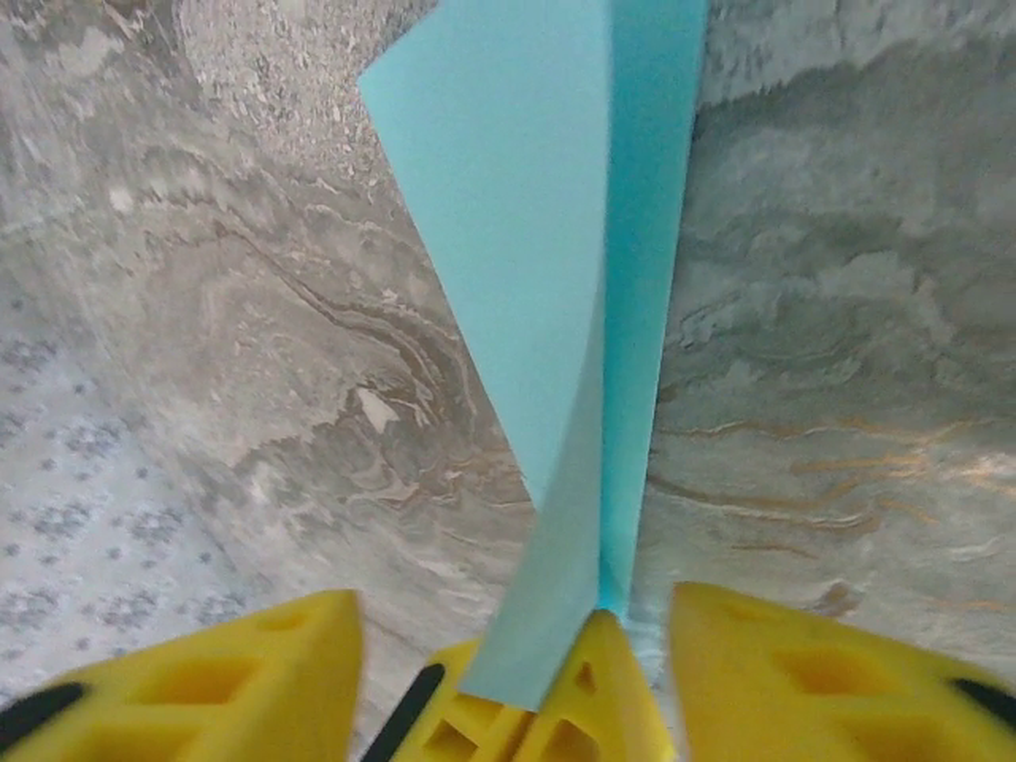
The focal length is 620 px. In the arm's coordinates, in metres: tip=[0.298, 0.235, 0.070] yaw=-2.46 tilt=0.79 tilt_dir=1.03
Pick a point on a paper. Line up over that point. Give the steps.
Paper: at (531, 118)
Where the gripper would land: (701, 430)
Offset right in the image ≈ -0.042 m
Offset up in the image ≈ 0.053 m
Image right, in the arm's axes = (cos(yaw), sin(yaw)) = (cos(-2.46), sin(-2.46)) = (-0.777, -0.630)
Image up, in the arm's axes = (-sin(yaw), cos(yaw)) = (0.630, -0.777)
Move = offset right · image right + offset up · image up = -0.042 · (-0.777, -0.630) + 0.053 · (0.630, -0.777) = (0.066, -0.015) m
Goal = tip + move = (0.298, 0.235) + (0.066, -0.015) = (0.364, 0.220) m
Distance to move = √(0.066² + (-0.015)²) = 0.068 m
Already lined up (within 0.02 m)? 0.068 ≥ 0.02, so no
